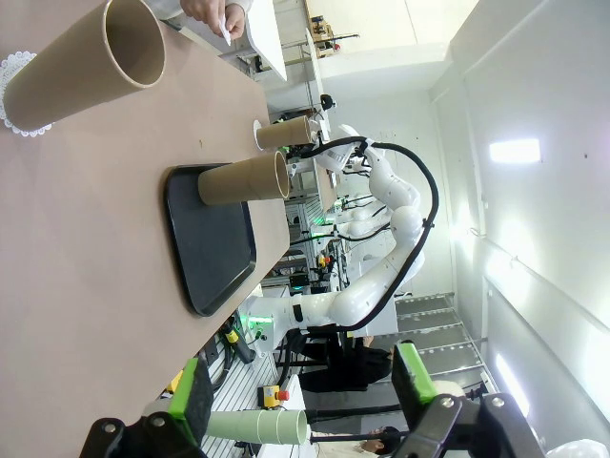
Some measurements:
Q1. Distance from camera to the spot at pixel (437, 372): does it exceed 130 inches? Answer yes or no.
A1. Yes.

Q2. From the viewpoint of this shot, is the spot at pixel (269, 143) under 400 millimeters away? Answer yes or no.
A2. No.

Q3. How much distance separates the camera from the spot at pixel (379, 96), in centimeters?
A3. 500.9 centimeters.

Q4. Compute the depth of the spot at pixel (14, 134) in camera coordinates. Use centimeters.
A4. 24.2 centimeters.

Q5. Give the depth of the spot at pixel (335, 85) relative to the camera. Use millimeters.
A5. 4227 millimeters.

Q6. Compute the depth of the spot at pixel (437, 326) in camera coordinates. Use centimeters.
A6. 494.9 centimeters.

